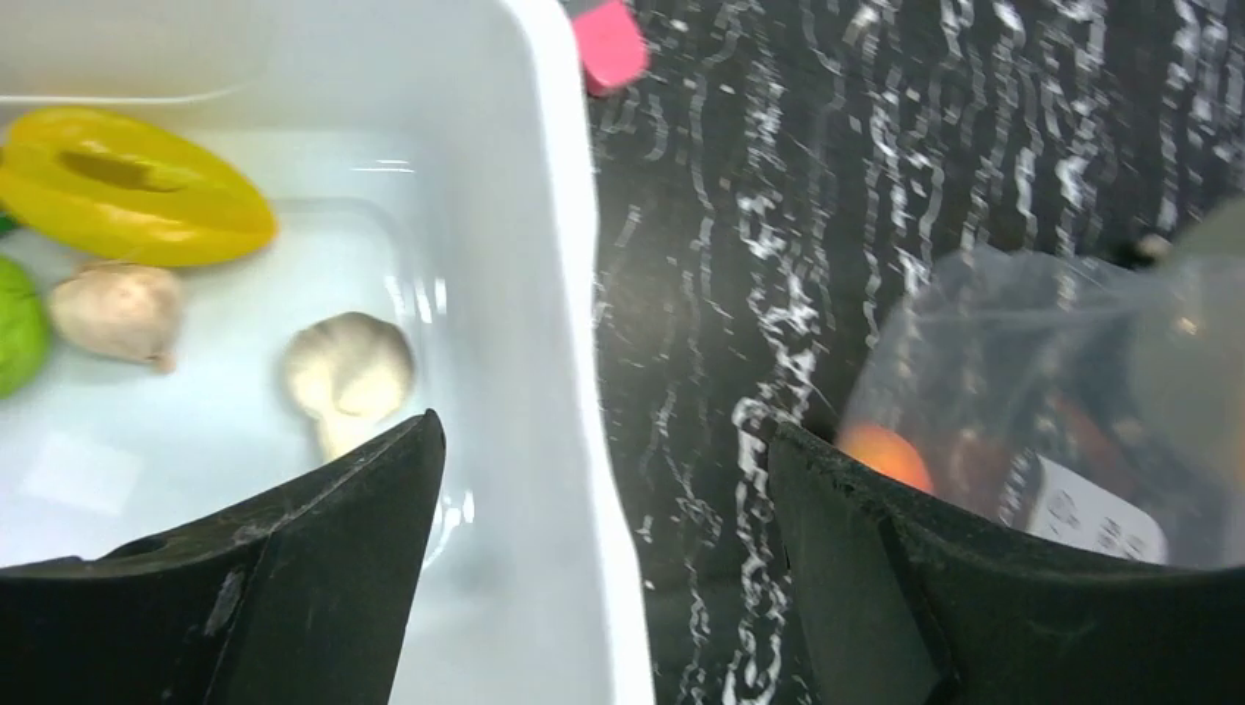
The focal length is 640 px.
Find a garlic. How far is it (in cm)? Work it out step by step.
Pixel: (115, 307)
Edges: (107, 356), (122, 263)
Apparent span = sqrt((122 - 107)^2 + (356 - 263)^2) = 94 px
Actual span: about 3.9 cm
Depth = focal length * actual span / apparent span = 640 * 3.9 / 94 = 26.6 cm
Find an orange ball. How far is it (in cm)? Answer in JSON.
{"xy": [875, 447], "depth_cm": 44.1}
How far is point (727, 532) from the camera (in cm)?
40.5
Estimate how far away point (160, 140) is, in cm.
26.0
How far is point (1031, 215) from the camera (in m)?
0.50
